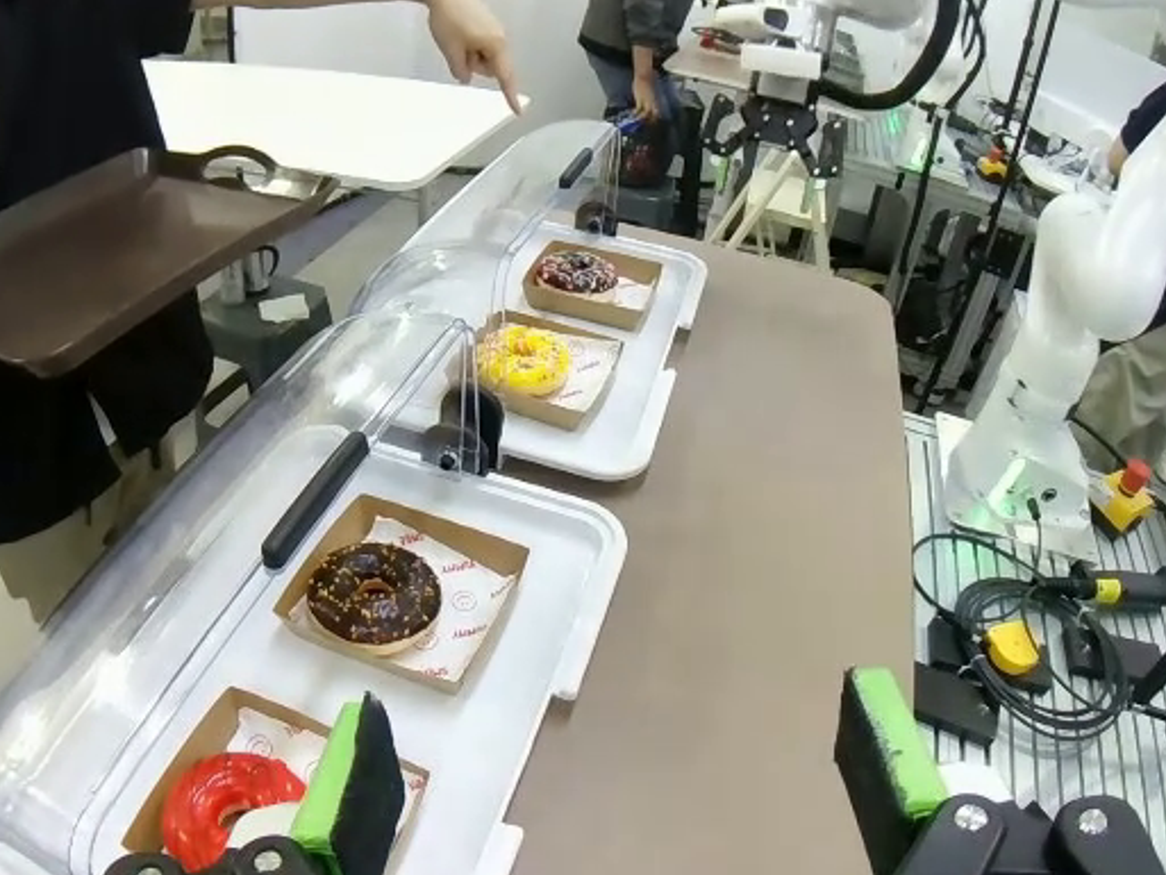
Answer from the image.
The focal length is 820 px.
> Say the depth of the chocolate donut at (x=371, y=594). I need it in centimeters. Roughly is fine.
55 centimeters
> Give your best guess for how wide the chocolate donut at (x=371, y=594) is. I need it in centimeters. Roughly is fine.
9 centimeters
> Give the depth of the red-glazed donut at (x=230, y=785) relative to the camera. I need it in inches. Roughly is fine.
17 inches
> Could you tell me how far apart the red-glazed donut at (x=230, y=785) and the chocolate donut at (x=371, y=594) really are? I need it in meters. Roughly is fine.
0.17 meters
